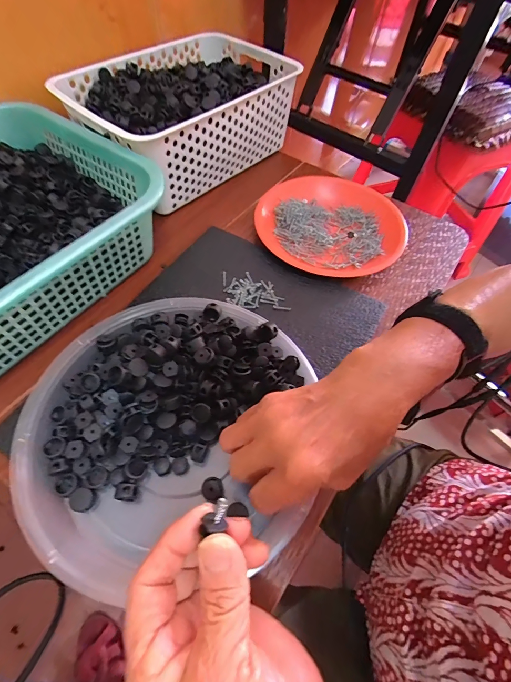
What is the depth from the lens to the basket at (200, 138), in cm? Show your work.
Edges: (46, 88), (301, 66)
Physical size across the line of sight ≈ 38.2 cm
Apparent size = sqrt((301 - 46)^2 + (88 - 66)^2) = 256 px
Focal length ≈ 320 px
Depth = focal length * physical size / apparent size = 320 * 38.2 / 256 = 47.8 cm
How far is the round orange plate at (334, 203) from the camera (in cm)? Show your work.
Edges: (255, 208), (406, 246)
Physical size across the line of sight ≈ 21.4 cm
Apparent size = sqrt((406 - 255)^2 + (246 - 208)^2) = 156 px
Depth = focal length * physical size / apparent size = 320 * 21.4 / 156 = 43.9 cm
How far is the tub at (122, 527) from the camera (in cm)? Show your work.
Edges: (124, 309), (122, 608)
Physical size across the line of sight ≈ 25.4 cm
Apparent size = sqrt((124 - 122)^2 + (608 - 309)^2) = 299 px
Depth = focal length * physical size / apparent size = 320 * 25.4 / 299 = 27.2 cm
